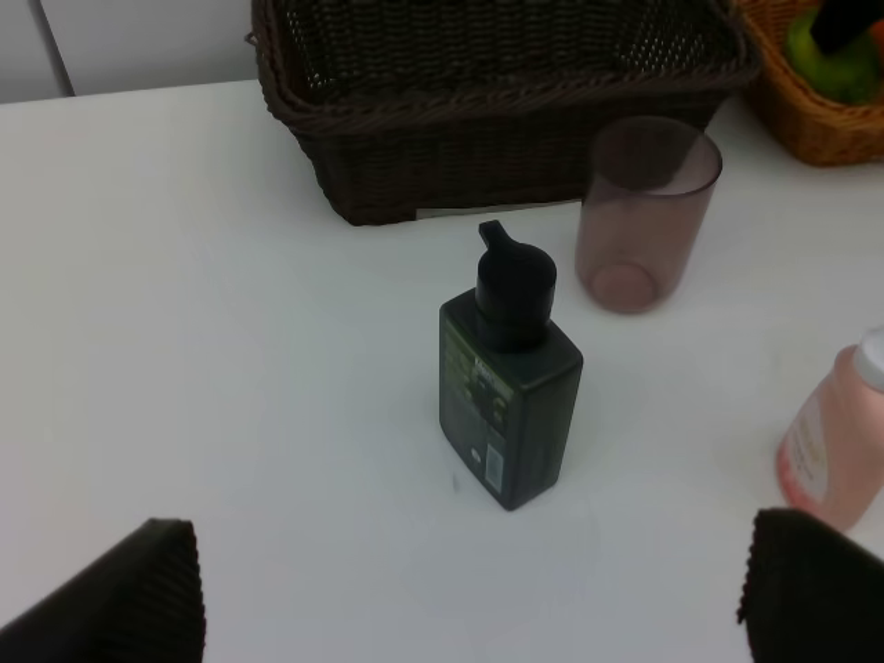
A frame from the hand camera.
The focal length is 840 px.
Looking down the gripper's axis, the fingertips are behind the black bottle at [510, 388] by 0.200 m.
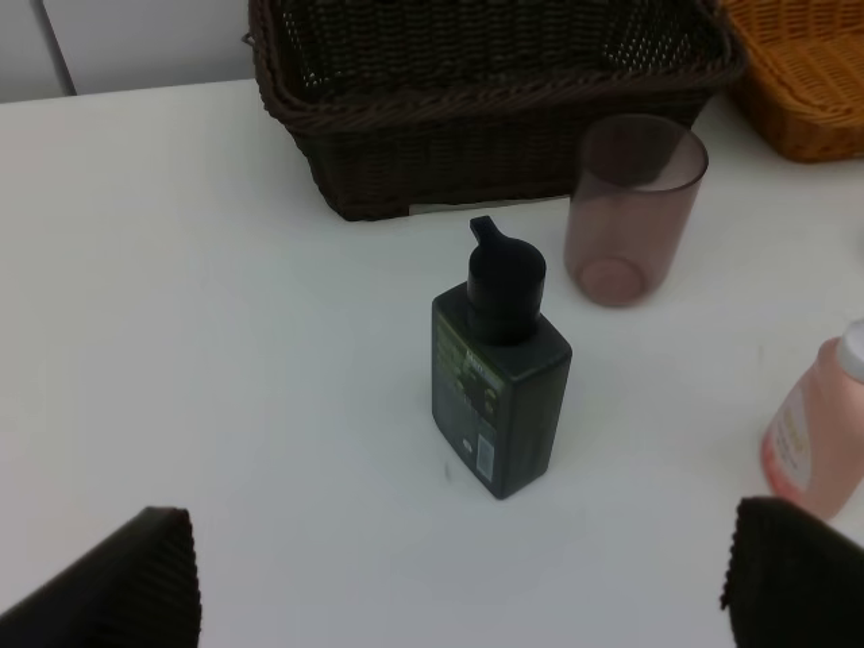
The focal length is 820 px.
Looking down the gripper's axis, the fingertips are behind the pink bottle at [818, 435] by 0.219 m.
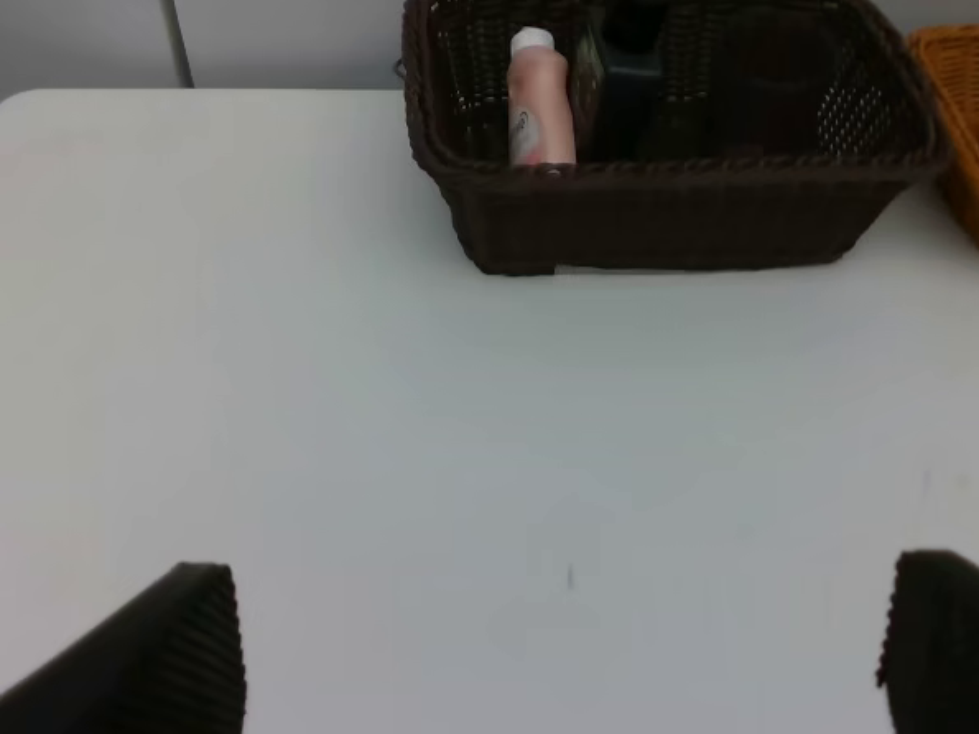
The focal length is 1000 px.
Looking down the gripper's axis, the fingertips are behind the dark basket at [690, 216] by 0.432 m.
